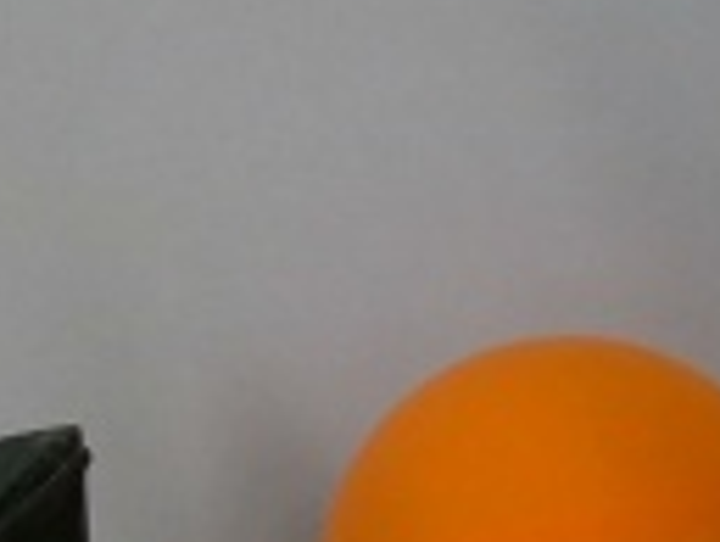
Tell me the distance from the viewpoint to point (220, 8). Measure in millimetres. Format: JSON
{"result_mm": 146}
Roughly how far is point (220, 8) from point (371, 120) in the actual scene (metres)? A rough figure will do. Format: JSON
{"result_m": 0.02}
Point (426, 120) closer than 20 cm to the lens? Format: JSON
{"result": true}
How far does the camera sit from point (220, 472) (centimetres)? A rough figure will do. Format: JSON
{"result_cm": 12}
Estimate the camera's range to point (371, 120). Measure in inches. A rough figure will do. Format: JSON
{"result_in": 5}
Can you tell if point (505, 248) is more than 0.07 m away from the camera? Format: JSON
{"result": true}
